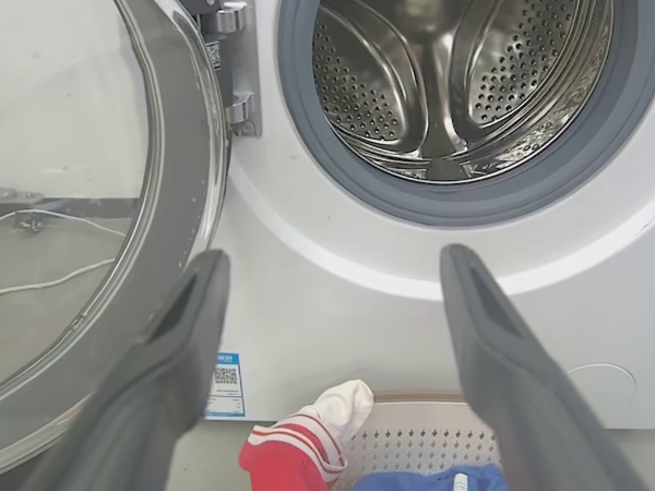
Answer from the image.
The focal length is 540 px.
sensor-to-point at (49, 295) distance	34 centimeters
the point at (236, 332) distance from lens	61 centimeters
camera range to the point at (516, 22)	77 centimeters
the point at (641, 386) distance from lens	62 centimeters
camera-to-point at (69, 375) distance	35 centimeters
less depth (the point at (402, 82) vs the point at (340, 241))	the point at (340, 241)
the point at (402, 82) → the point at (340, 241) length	39 centimeters
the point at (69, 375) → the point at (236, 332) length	27 centimeters
